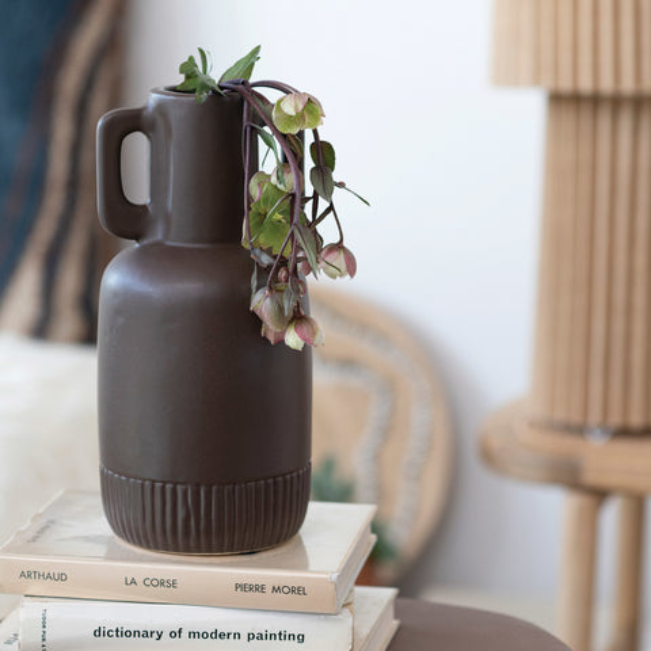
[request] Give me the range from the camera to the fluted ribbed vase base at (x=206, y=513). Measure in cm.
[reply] It's about 124 cm away.
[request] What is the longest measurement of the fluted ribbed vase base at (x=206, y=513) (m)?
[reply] 0.13 m or so.
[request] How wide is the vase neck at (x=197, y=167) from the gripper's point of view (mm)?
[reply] About 71 mm.
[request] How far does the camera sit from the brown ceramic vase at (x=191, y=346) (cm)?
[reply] Roughly 122 cm.
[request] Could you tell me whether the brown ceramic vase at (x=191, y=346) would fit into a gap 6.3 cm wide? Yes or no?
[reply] no
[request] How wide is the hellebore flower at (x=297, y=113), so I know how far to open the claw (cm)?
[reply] Best guess: 3 cm.
